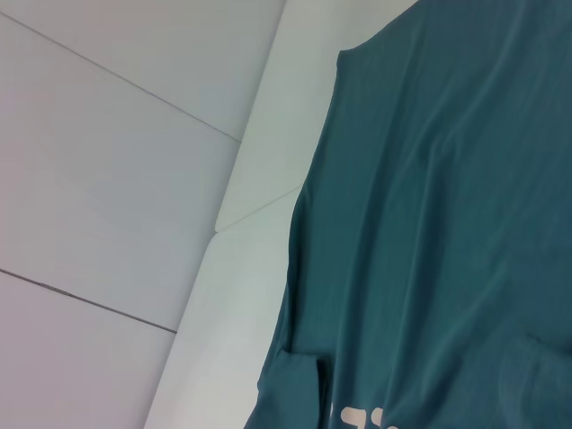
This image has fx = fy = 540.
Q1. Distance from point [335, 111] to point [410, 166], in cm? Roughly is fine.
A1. about 23 centimetres

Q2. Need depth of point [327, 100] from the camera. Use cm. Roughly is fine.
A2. about 77 centimetres

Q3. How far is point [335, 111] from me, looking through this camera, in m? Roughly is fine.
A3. about 0.70 metres

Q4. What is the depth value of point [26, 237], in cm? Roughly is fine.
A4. about 86 centimetres

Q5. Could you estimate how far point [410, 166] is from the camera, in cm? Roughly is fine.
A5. about 50 centimetres

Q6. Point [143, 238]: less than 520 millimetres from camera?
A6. no

